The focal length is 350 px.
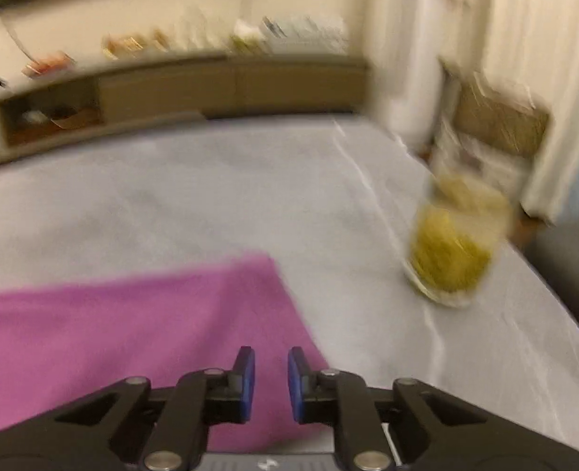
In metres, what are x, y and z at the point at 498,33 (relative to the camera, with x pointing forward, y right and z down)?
(1.158, 0.913, -0.918)

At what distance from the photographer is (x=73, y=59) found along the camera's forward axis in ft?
4.357

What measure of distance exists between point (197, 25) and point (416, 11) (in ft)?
3.118

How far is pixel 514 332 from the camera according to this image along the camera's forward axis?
219 mm

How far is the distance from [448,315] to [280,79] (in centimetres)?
137.8

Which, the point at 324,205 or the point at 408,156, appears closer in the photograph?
the point at 324,205

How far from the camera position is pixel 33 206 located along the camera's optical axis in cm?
30.7

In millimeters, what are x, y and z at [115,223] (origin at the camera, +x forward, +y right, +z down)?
(287, -154, -14)

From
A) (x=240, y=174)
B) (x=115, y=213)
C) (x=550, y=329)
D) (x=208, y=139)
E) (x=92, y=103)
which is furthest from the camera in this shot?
(x=92, y=103)

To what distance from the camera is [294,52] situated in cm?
143.7

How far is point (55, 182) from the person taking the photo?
34.5 centimetres

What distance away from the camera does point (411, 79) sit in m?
1.445

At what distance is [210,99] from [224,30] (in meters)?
0.388

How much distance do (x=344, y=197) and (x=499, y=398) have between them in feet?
0.747

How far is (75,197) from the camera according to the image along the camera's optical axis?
1.052 ft

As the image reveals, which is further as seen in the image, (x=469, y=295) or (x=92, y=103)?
(x=92, y=103)

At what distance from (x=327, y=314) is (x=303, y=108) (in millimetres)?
1424

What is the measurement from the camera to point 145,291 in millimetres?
226

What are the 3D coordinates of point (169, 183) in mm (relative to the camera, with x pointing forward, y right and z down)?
(344, -122, -56)

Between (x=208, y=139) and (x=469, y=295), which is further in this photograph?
(x=208, y=139)

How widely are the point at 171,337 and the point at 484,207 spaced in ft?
0.684

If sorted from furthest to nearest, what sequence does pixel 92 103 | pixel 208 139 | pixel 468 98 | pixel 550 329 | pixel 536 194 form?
pixel 92 103 → pixel 536 194 → pixel 208 139 → pixel 550 329 → pixel 468 98

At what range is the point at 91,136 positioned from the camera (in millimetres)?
1294
